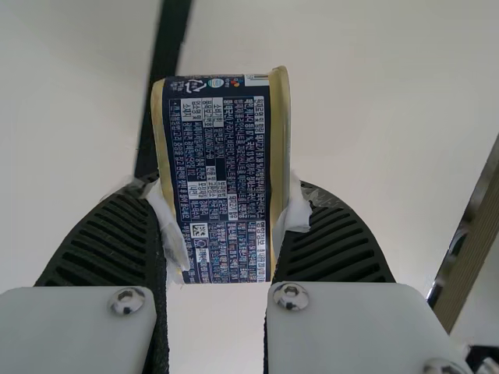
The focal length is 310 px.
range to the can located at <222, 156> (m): 0.102
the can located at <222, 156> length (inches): 3.1
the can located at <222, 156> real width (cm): 4.4
